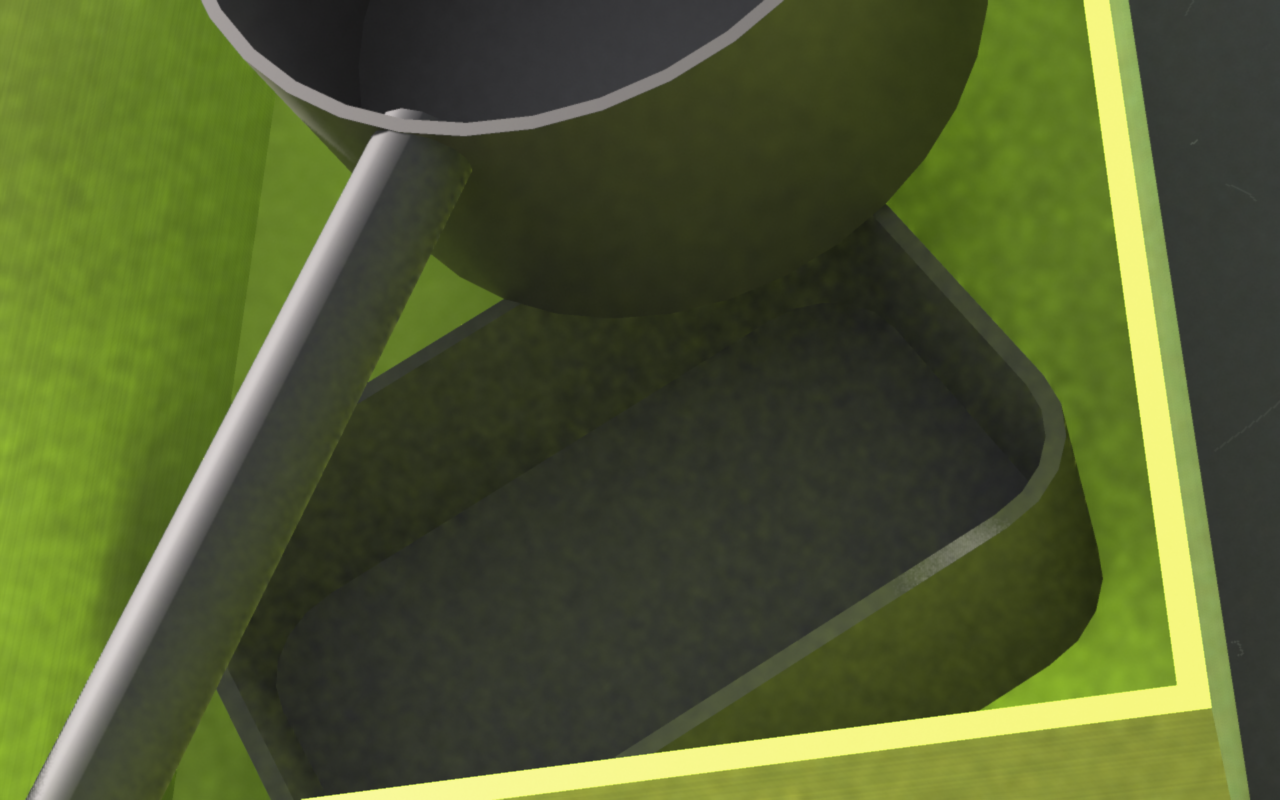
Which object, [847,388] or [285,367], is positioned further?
[847,388]

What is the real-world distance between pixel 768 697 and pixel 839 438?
11.2 cm

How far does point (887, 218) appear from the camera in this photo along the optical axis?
572 millimetres

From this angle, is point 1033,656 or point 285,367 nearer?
point 285,367

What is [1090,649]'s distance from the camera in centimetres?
55.5

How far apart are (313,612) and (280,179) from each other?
0.525 ft

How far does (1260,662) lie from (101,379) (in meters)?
0.283

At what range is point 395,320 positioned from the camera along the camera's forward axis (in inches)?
19.41

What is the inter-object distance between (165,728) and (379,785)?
14.7cm

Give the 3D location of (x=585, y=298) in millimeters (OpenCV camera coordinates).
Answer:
(-13, -24, 571)

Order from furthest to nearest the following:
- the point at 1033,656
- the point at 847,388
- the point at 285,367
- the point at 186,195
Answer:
the point at 186,195
the point at 847,388
the point at 1033,656
the point at 285,367

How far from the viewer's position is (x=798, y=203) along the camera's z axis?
0.547m

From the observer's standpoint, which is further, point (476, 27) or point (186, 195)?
point (186, 195)

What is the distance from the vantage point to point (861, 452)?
1.974 ft

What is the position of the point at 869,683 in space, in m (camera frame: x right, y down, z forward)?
(0.049, 0.061, 0.525)

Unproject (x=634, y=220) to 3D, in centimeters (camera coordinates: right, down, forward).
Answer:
(-0.1, -3.9, 53.2)

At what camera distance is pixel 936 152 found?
65.8 cm

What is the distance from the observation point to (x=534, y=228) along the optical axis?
53.6cm

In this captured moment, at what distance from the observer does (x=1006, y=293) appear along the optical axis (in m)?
0.622

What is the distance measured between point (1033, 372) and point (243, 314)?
0.257 m

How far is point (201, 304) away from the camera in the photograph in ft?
2.193

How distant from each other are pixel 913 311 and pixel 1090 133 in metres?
0.090

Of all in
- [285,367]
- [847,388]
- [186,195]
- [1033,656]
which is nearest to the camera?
[285,367]
